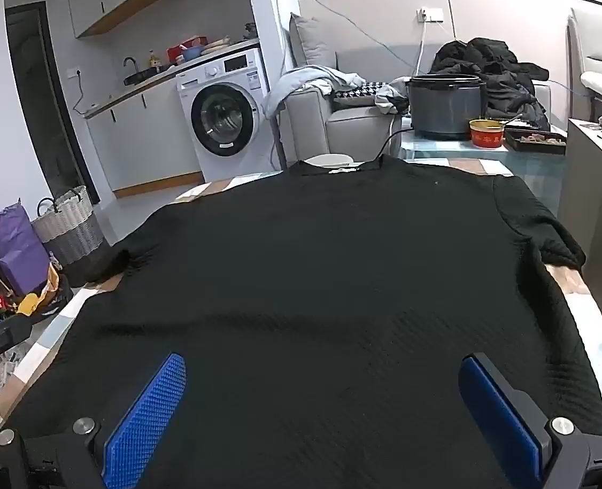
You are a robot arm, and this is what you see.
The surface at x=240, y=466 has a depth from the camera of 0.6 ft.
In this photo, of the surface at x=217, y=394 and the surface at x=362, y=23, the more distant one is the surface at x=362, y=23.
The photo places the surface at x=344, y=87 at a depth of 6.4 ft.
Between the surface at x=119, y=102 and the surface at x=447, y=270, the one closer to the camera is the surface at x=447, y=270.
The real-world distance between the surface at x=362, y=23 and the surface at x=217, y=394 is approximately 8.7 ft.
